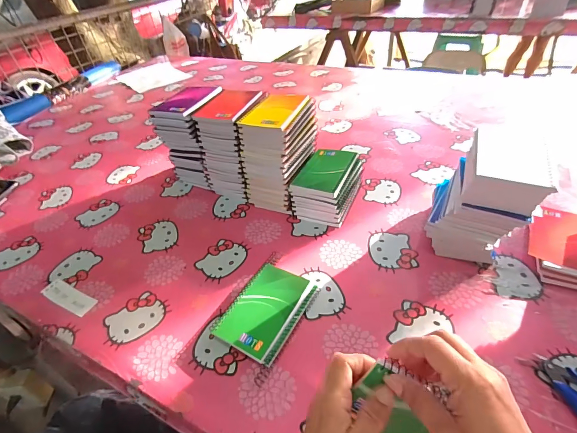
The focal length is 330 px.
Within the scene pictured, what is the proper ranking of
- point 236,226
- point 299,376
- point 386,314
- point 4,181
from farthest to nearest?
point 4,181 → point 236,226 → point 386,314 → point 299,376

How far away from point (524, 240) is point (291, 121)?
1.332ft

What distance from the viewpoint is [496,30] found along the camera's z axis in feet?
5.533

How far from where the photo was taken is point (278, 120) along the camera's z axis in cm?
54.6

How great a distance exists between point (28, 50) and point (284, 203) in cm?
131.2

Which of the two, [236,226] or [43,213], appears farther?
[43,213]

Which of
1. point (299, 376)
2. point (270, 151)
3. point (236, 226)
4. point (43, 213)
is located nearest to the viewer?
point (299, 376)

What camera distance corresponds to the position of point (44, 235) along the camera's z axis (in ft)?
2.112

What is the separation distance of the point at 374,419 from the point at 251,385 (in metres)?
0.187

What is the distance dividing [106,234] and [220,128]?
11.76 inches

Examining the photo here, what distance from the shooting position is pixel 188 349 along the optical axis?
1.446 ft

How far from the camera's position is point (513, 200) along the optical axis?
0.397 m

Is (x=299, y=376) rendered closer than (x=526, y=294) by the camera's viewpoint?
Yes

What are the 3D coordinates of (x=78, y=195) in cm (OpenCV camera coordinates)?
(-47.1, -4.7, 74.5)

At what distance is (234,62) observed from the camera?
143.5cm

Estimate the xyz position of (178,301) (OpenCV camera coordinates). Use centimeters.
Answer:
(-16.7, 12.9, 50.4)

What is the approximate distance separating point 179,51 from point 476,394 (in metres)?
1.896

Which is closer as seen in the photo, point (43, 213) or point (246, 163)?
point (246, 163)

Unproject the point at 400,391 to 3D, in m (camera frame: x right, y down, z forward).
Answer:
(0.088, 0.138, 0.261)

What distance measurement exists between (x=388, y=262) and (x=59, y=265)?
0.556m

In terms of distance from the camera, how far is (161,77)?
1.383 meters

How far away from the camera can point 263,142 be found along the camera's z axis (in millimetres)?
556

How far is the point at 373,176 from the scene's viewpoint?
0.692 metres
